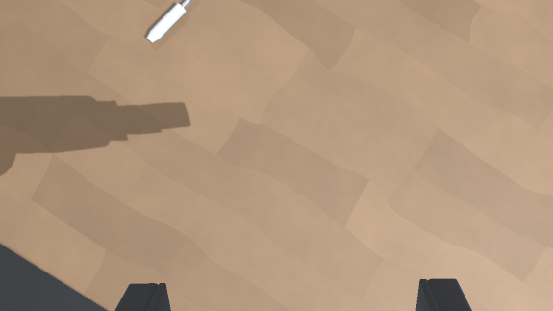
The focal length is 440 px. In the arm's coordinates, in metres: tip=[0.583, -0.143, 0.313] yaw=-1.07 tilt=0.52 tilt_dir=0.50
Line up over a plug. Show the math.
Plug: at (169, 19)
Where the gripper would land: (300, 245)
Error right in the image: about -0.110 m
Error up in the image: about 0.196 m
Image right, in the arm's axes = (cos(yaw), sin(yaw)) = (cos(-1.07), sin(-1.07)) = (0.480, -0.877)
Image up, in the arm's axes = (-sin(yaw), cos(yaw)) = (0.877, 0.480)
Move = error right * image right + error up * image up = -0.110 * (0.480, -0.877) + 0.196 * (0.877, 0.480) = (0.119, 0.191) m
Goal = tip + move = (0.583, -0.143) + (0.119, 0.191) = (0.702, 0.048) m
Distance to move = sqrt(0.119^2 + 0.191^2) = 0.225 m
Lined up before the move (within 0.02 m)? 0.225 >= 0.02, so no
